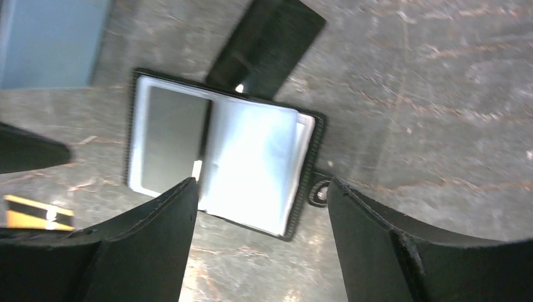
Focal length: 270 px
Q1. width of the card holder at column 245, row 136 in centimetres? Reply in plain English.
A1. Around 10.2 cm across.

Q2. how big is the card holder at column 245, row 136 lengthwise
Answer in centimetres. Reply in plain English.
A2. Roughly 16.0 cm at its longest.

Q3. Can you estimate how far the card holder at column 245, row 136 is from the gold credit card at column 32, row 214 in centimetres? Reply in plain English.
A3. roughly 25.3 cm

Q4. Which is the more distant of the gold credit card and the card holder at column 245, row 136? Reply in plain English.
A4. The more distant is the gold credit card.

